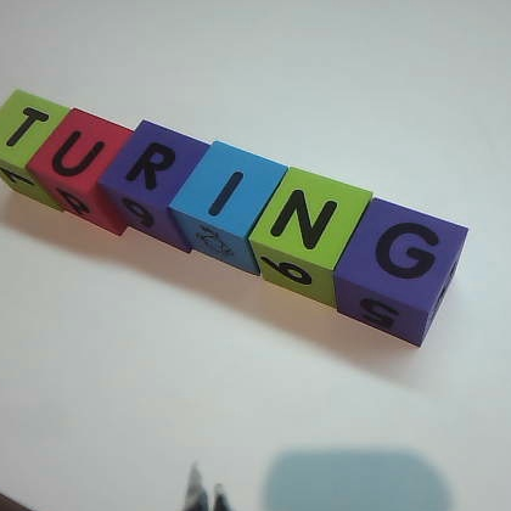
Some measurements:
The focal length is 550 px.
To crop the red block @ (86, 141) out of this picture while leaving the lime green block @ (305, 226) in, which edge, right or left, should the crop come from?
left

Sliding the red block @ (86, 141) away from the lime green block @ (305, 226)? Push it left or right, as the camera sees it?
left

A scan reads the image's pixels row by row starting from the top. Which does it reach first, the lime green block @ (305, 226) or the red block @ (86, 141)?
the red block

